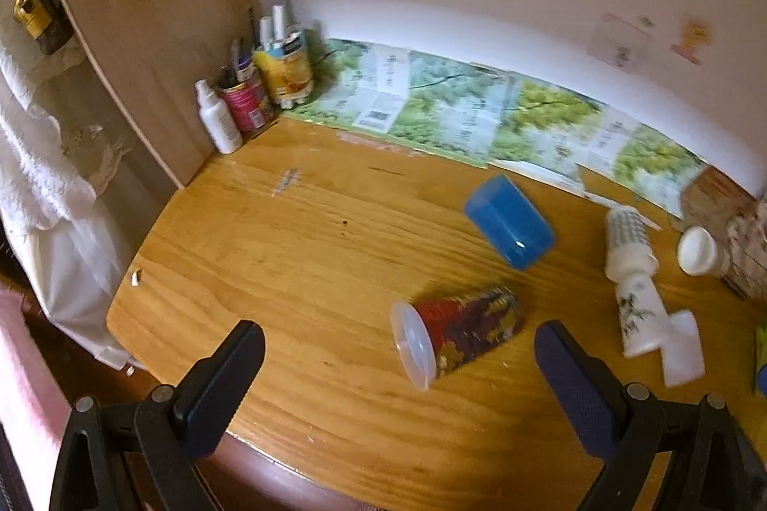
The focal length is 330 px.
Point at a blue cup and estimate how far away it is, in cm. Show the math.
Position in the image: (499, 208)
Opposite edges: (480, 186), (539, 258)
Size in the image = sqrt((539 - 480)^2 + (258 - 186)^2) = 93 px
Actual size ≈ 10.6 cm
Depth = focal length * actual size / size in the image = 330 * 10.6 / 93 = 37.6 cm
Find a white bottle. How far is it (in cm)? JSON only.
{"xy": [217, 119], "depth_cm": 40.6}
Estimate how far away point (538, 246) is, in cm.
34.2
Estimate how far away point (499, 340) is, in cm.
28.1
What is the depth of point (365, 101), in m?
0.514
